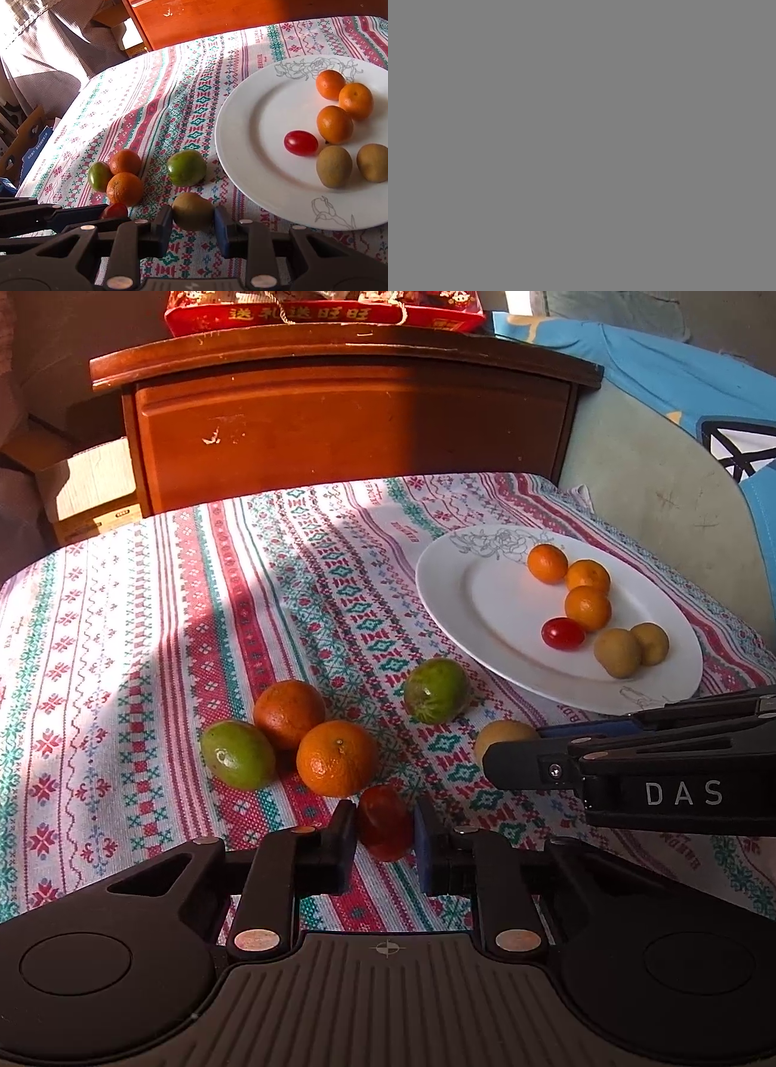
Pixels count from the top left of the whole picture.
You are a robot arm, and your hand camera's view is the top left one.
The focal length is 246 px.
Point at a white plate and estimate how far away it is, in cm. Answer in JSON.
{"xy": [254, 116], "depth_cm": 22.0}
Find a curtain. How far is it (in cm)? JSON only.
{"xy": [30, 14], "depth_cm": 42.6}
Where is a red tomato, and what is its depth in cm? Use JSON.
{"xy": [300, 143], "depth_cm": 16.8}
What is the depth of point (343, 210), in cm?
12.9
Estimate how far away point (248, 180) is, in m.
0.170
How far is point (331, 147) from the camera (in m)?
0.145
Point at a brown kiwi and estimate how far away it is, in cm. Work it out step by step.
Pixel: (193, 210)
Endpoints: (190, 231), (194, 192)
Size in pixels = √((194 − 190)² + (231 − 192)²) = 39 px
Physical size ≈ 2.3 cm
Distance = focal length × physical size ÷ size in pixels = 246 × 2.3 ÷ 39 = 14.5 cm
